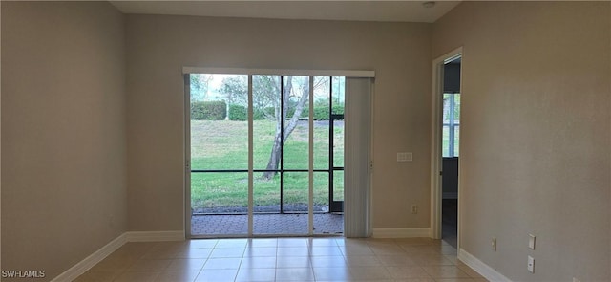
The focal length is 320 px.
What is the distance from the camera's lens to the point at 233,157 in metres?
4.05

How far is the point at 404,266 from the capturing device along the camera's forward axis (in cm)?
319

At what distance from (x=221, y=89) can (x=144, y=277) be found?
87.9 inches

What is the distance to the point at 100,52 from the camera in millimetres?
3256

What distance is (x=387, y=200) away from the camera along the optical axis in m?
4.09

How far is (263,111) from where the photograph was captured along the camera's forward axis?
4.03 meters

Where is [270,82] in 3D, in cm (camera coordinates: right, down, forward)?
(-44, -74, 402)

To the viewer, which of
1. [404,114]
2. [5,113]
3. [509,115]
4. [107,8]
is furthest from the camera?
[404,114]

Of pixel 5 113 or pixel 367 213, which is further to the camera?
pixel 367 213

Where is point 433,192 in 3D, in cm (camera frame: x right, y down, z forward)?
(165, 66, 406)

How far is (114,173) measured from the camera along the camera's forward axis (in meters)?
3.55

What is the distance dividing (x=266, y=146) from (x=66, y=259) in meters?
2.26

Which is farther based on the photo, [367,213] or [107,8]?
[367,213]

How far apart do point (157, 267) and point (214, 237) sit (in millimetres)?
900

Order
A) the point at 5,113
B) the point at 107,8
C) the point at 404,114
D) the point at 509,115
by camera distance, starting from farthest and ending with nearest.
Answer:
1. the point at 404,114
2. the point at 107,8
3. the point at 509,115
4. the point at 5,113

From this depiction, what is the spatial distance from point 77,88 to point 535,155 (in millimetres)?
3878

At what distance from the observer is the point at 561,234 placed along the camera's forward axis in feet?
7.08

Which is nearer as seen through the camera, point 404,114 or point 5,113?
point 5,113

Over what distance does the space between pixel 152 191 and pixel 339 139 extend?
2.42 metres

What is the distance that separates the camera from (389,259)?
3355 millimetres

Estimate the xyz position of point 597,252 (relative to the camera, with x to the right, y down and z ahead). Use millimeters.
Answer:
(1771, 678, 1924)

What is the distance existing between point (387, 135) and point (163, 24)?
10.1 feet

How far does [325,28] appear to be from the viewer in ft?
13.0
